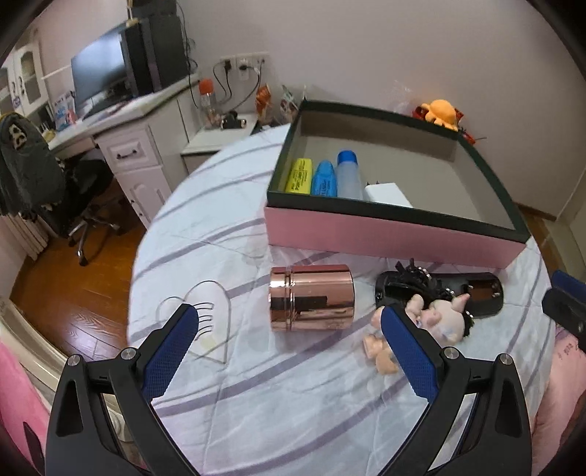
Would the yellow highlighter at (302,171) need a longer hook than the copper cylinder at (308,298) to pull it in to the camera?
yes
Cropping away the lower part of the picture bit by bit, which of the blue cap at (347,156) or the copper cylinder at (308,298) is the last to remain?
the blue cap
